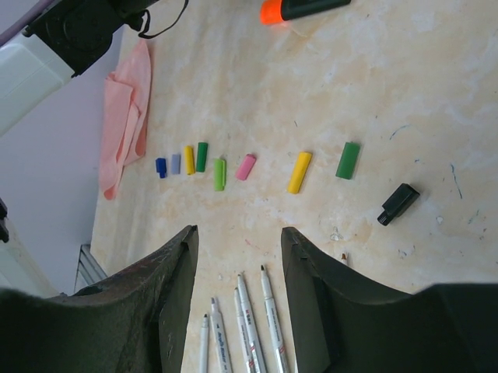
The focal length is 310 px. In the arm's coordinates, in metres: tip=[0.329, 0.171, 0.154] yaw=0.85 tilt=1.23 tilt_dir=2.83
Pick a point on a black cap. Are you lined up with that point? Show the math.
Black cap: at (397, 203)
Spot straight below the gripper: (370, 235)
Offset right in the picture ≈ 0.027 m
Offset up in the picture ≈ 0.022 m
Picture right, in the arm's axes = (cos(yaw), sin(yaw)) = (cos(0.85), sin(0.85)) = (0.660, 0.751)
Picture up, in the arm's axes = (-sin(yaw), cos(yaw)) = (-0.751, 0.660)
Move = offset right × picture right + offset up × picture up = 0.027 × (0.660, 0.751) + 0.022 × (-0.751, 0.660) = (0.001, 0.035) m
Goal = tip + move = (0.329, 0.171) + (0.001, 0.035) = (0.330, 0.206) m
Length of the move = √(0.001² + 0.035²) = 0.035 m
Lined up (within 0.02 m)? 0.035 ≥ 0.02, so no
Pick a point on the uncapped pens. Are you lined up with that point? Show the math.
Uncapped pens: at (242, 327)
Spot straight below the gripper: (370, 235)
Offset right in the picture ≈ -0.149 m
Offset up in the picture ≈ -0.098 m
Picture right, in the arm's axes = (cos(yaw), sin(yaw)) = (cos(0.85), sin(0.85)) = (0.660, 0.751)
Picture up, in the arm's axes = (-sin(yaw), cos(yaw)) = (-0.751, 0.660)
Move = offset right × picture right + offset up × picture up = -0.149 × (0.660, 0.751) + (-0.098) × (-0.751, 0.660) = (-0.025, -0.177) m
Goal = tip + move = (0.329, 0.171) + (-0.025, -0.177) = (0.304, -0.006) m
Length of the move = √((-0.025)² + (-0.177)²) = 0.179 m
Lined up (within 0.02 m)? 0.179 ≥ 0.02, so no
